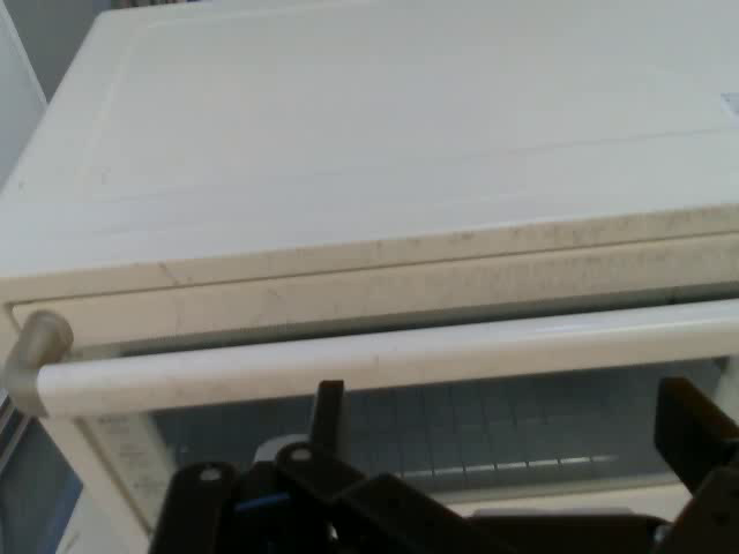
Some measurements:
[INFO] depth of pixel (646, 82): 0.383 meters
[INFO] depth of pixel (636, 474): 0.502 meters
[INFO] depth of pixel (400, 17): 0.470 meters
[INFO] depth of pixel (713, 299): 0.336 meters
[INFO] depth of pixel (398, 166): 0.347 meters
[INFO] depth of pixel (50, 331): 0.320 meters
